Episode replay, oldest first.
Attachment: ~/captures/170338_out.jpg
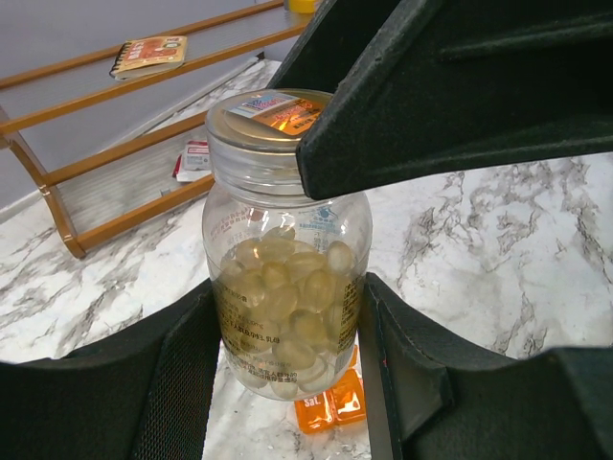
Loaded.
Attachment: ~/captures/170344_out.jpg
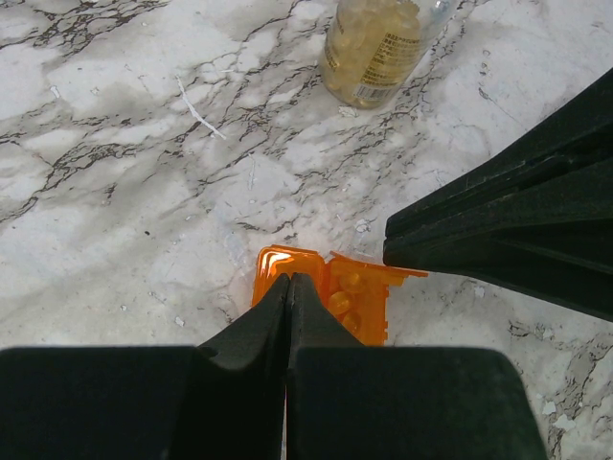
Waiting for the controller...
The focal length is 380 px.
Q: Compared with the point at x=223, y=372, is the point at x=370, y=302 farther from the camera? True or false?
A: True.
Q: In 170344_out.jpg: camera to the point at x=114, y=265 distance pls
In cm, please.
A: 16.0 centimetres.
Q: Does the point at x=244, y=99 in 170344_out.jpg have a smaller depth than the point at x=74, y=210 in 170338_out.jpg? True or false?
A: True.
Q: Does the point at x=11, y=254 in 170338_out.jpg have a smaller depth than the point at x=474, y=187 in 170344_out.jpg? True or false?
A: False.
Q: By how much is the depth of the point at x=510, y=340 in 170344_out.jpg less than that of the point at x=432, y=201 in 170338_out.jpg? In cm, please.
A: 28.5 centimetres.
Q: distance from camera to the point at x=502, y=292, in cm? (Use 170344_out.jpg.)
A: 20.3 centimetres.
